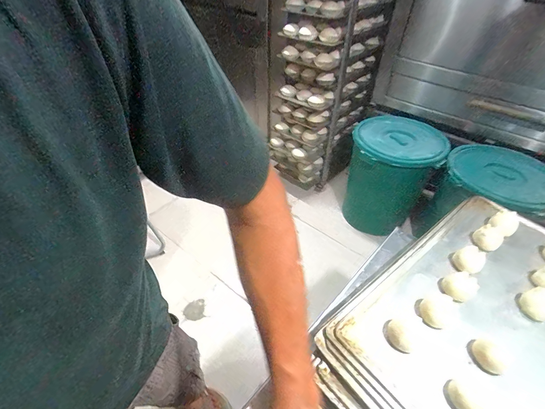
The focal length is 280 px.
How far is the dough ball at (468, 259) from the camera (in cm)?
45.5
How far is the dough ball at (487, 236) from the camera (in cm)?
49.0
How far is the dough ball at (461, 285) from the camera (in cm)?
42.6
